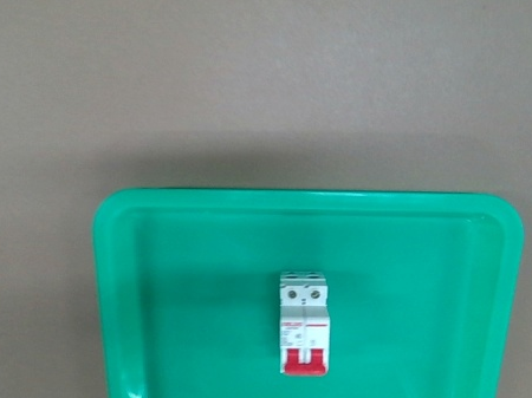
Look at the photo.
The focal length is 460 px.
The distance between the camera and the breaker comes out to 33.1 cm.
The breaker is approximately 3.5 cm in width.
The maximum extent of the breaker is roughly 7.5 cm.
